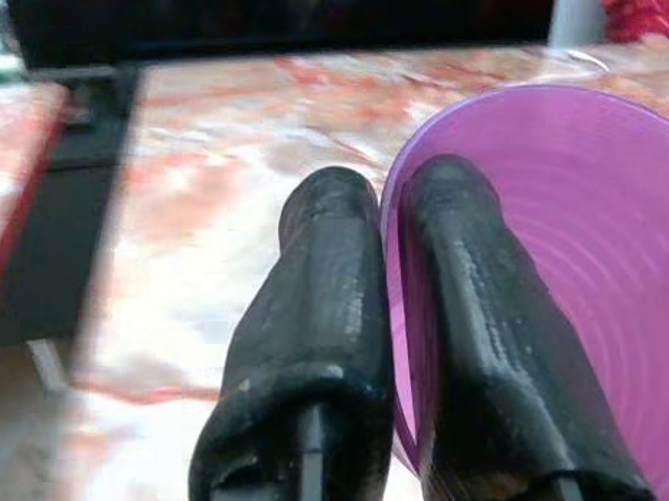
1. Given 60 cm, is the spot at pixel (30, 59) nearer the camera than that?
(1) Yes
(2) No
(2)
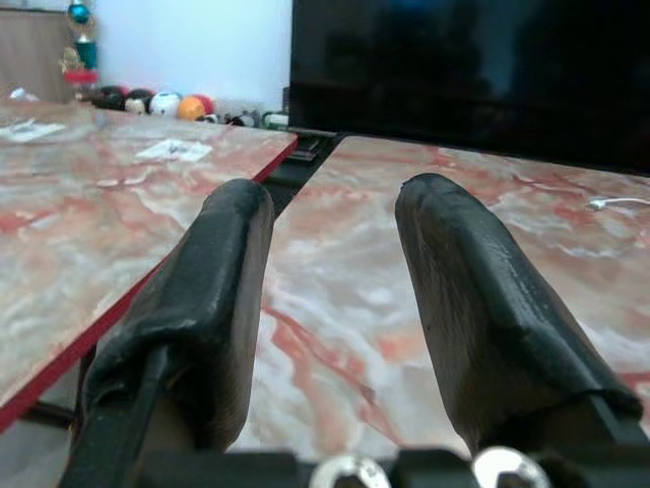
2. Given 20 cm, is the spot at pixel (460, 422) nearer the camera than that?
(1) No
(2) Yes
(2)
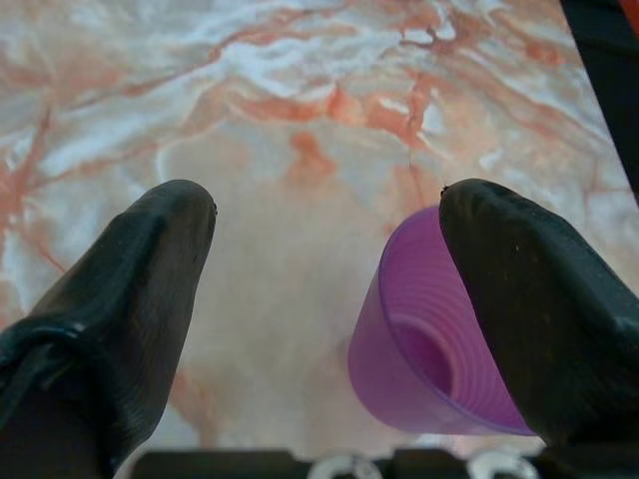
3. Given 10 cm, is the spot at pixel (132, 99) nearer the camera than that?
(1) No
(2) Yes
(1)
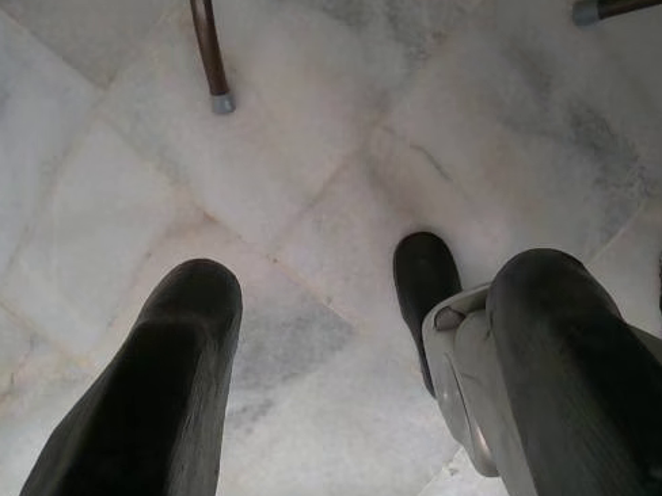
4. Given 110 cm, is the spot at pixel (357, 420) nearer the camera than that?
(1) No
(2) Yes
(2)
